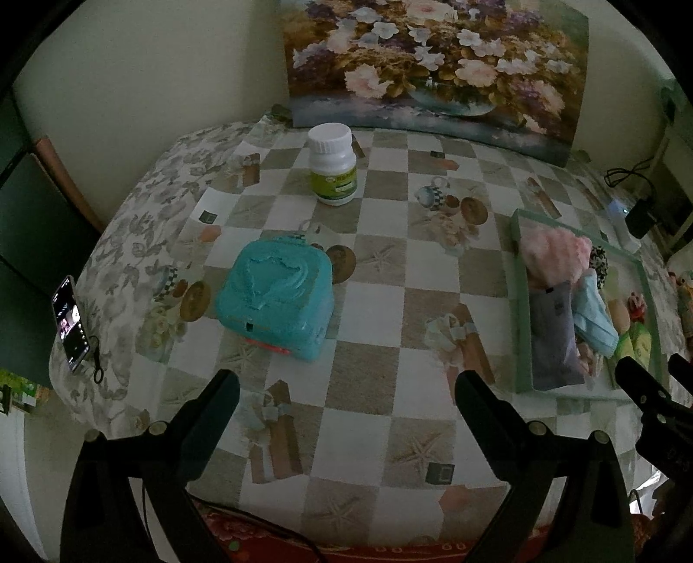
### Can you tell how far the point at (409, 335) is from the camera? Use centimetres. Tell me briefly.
The distance between the lens and the point at (409, 335) is 25.8 cm.

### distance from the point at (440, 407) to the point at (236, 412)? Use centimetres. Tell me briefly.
Measured in 3D, the distance from the point at (440, 407) to the point at (236, 412) is 19.7 cm.

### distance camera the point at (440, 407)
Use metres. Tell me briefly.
The distance between the lens and the point at (440, 407) is 0.222 m.

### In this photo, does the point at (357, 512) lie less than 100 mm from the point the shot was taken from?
nope

